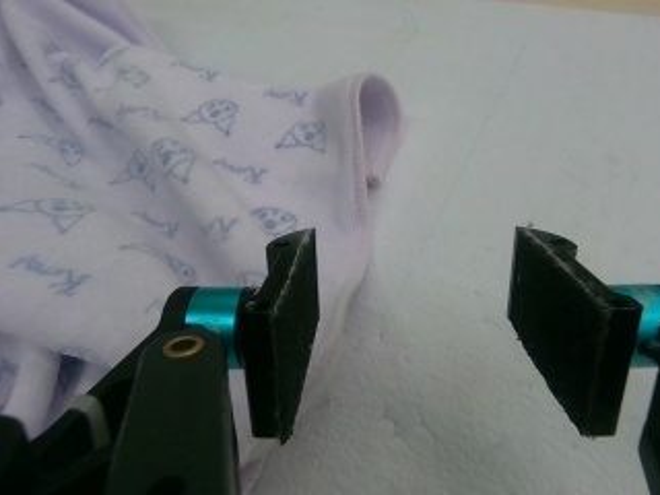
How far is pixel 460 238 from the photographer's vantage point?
0.181 m

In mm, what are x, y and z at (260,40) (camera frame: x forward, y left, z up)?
(317, 47, 145)

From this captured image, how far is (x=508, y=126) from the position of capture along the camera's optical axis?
8.56 inches

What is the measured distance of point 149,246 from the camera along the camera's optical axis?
18.7 cm

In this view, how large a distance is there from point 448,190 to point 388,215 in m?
0.030

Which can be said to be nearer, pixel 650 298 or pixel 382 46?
pixel 650 298

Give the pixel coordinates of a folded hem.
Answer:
(372, 114)

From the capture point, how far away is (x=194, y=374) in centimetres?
6.3

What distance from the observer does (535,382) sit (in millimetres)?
141

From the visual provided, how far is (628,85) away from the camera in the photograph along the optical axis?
221 millimetres

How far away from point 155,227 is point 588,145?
0.198 m

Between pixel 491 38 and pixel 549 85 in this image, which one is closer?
pixel 549 85

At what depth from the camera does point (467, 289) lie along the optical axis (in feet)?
0.545

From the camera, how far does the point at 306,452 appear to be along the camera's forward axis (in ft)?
0.466

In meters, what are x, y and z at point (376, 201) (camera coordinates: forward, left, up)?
(0.203, -0.022, 0.021)

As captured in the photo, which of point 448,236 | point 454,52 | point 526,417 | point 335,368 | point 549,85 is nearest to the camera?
point 526,417

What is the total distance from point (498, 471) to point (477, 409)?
0.019 m

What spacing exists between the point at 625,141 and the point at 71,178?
26.1cm
